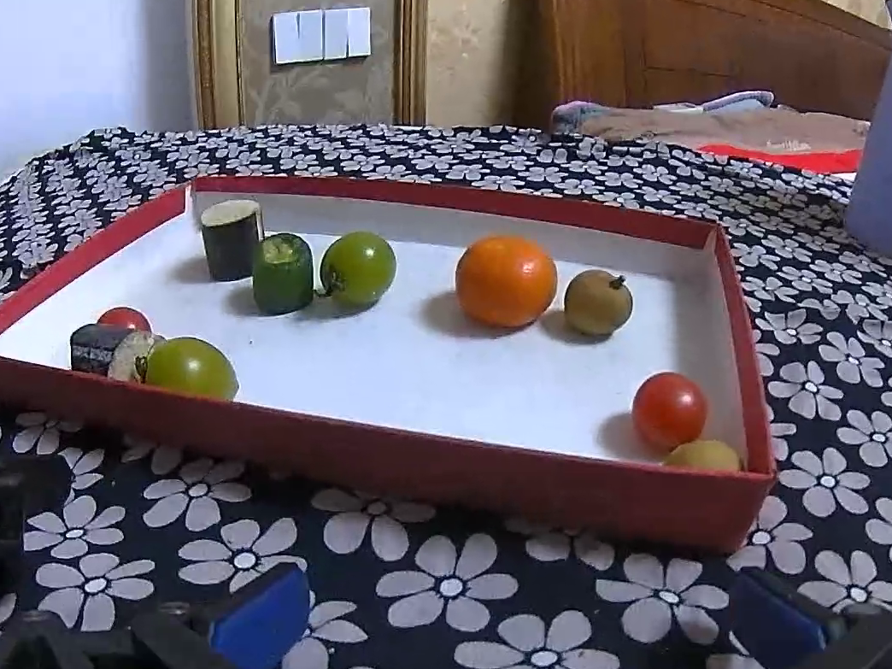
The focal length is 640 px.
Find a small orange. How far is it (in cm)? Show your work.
Position in the image: (506, 277)
Edge pixels: (455, 282), (556, 282)
Span in pixels = 556 - 455 = 101 px
True span ~ 4.2 cm
Distance from the camera = focal length * true span / span in pixels = 640 * 4.2 / 101 = 26.6 cm
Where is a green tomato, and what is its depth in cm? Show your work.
Position in the image: (355, 269)
Edge pixels: (342, 301), (375, 234)
Span in pixels = sqrt((375 - 342)**2 + (301 - 234)**2) = 75 px
True span ~ 3.3 cm
Distance from the camera = focal length * true span / span in pixels = 640 * 3.3 / 75 = 28.2 cm
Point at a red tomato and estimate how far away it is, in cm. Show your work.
Position in the image: (667, 404)
Edge pixels: (635, 426), (702, 393)
Span in pixels = sqrt((702 - 635)**2 + (426 - 393)**2) = 75 px
True span ~ 2.6 cm
Distance from the camera = focal length * true span / span in pixels = 640 * 2.6 / 75 = 22.2 cm
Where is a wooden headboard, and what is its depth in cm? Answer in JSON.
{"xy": [634, 22], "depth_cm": 116.9}
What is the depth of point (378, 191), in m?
0.330
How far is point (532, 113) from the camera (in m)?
1.178
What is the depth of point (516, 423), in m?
0.226
